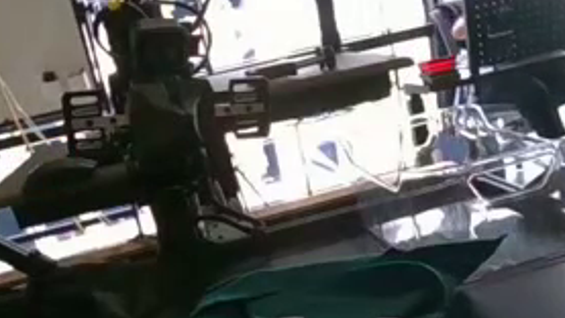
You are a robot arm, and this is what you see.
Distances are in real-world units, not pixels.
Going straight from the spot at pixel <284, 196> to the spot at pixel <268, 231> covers 123 mm.
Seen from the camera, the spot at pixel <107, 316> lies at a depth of 612 mm.
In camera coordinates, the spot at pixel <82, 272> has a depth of 760 mm.
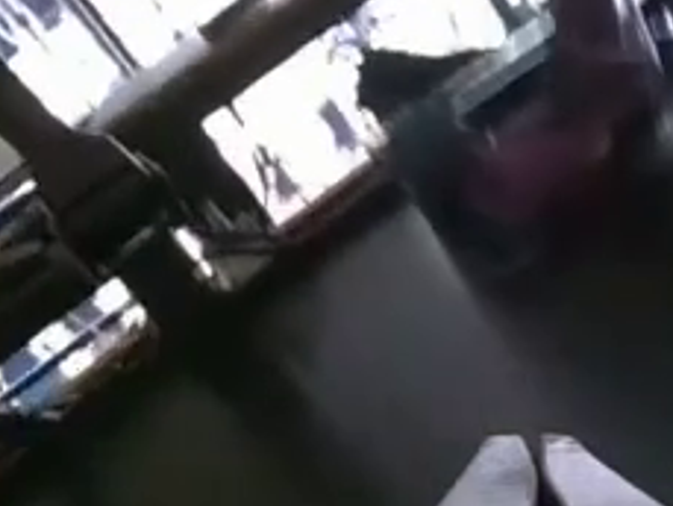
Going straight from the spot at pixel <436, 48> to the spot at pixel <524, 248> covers 141 mm.
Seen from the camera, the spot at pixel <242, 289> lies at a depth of 769 mm.
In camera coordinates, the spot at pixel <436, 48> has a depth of 595 mm.
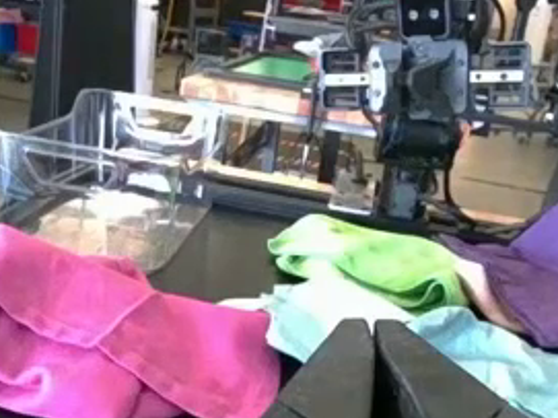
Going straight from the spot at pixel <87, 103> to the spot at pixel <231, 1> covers 3773 mm.
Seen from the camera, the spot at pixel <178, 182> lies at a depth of 630 mm.
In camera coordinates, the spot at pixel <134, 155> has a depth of 634 mm.
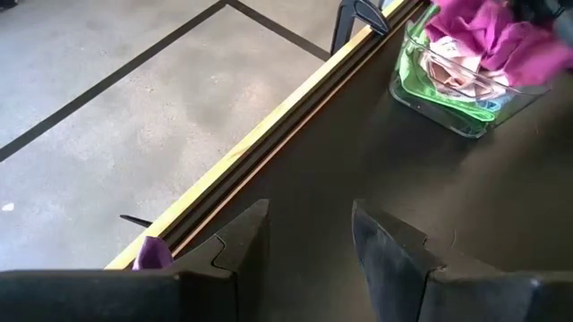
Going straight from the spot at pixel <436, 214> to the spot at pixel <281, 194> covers 189 mm.
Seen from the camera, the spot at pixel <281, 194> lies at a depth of 364 mm.
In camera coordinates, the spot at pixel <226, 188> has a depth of 355 mm.
